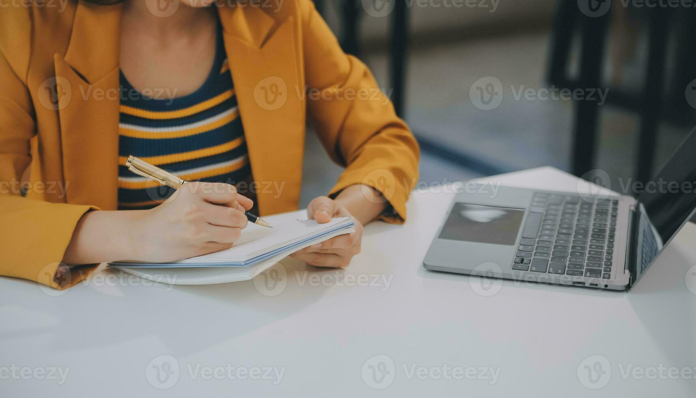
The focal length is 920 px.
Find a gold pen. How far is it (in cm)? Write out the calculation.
Pixel: (173, 181)
Opposite edges: (126, 160), (272, 227)
Span in pixels = sqrt((272 - 126)^2 + (227 - 160)^2) = 161 px
Real span ≈ 14.7 cm
Distance = focal length * real span / span in pixels = 920 * 14.7 / 161 = 84.0 cm
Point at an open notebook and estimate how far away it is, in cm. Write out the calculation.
Pixel: (241, 254)
Opposite edges: (109, 267), (354, 225)
Span in pixels = sqrt((354 - 109)^2 + (267 - 225)^2) = 249 px
Real span ≈ 22.0 cm
Distance = focal length * real span / span in pixels = 920 * 22.0 / 249 = 81.3 cm
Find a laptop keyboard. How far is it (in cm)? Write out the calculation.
Pixel: (568, 237)
Opposite edges: (519, 244), (615, 228)
Span in pixels = sqrt((615 - 519)^2 + (244 - 228)^2) = 97 px
Real span ≈ 9.5 cm
Distance = focal length * real span / span in pixels = 920 * 9.5 / 97 = 90.1 cm
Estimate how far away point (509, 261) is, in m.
0.855
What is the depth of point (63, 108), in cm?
94.6
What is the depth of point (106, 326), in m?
0.774
